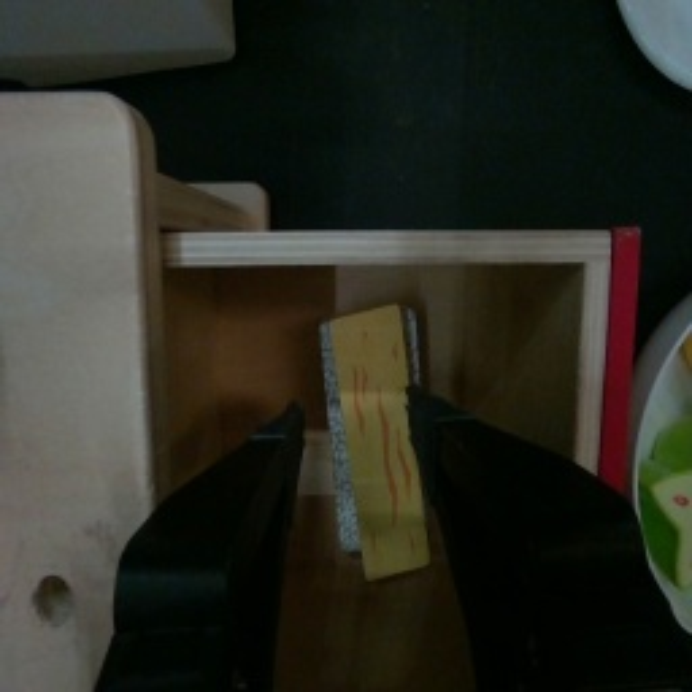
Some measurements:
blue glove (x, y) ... not in frame
the spot at (93,485) to the egg sushi at (377,428) straight line ... 8.7 centimeters
range to the spot at (663,355) ... 15.5 centimeters
the spot at (47,206) observed depth ... 7.8 centimeters
